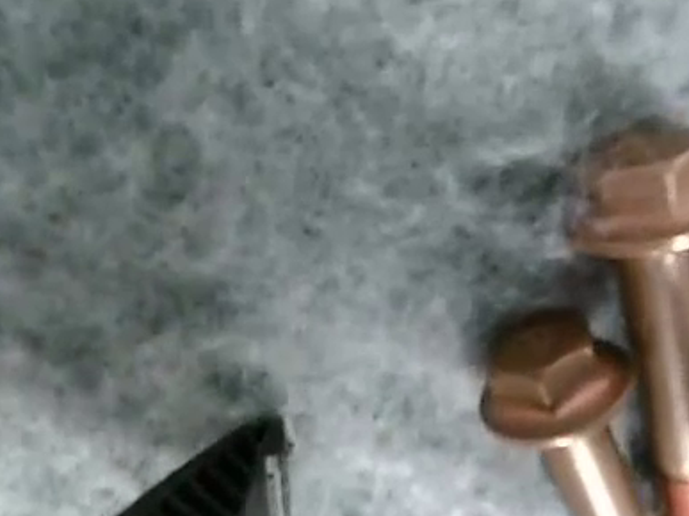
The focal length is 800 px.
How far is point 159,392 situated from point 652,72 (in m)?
0.08

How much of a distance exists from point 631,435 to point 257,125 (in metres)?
0.08

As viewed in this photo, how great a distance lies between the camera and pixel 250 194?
113 millimetres

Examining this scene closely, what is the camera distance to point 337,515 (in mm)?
132

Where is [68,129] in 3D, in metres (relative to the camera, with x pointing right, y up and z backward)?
(-0.037, 0.017, -0.110)

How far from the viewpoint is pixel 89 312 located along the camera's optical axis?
11.9 cm

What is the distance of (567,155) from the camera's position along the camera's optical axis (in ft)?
0.36

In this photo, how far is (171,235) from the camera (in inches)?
4.52

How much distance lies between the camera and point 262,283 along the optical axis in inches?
4.62

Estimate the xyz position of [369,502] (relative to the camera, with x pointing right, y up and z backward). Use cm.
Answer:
(0.4, -4.1, -13.1)

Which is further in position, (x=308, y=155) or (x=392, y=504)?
(x=392, y=504)

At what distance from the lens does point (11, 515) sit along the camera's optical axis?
0.13 meters

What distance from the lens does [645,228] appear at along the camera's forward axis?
10.4cm

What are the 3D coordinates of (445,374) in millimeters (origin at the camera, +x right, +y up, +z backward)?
(16, -18, -123)

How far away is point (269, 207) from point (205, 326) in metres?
0.02

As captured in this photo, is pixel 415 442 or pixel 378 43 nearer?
pixel 378 43

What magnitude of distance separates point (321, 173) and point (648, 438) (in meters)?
0.07

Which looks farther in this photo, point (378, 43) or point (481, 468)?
point (481, 468)

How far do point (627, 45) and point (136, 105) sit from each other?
0.06 meters

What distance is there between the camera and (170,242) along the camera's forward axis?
0.378 ft
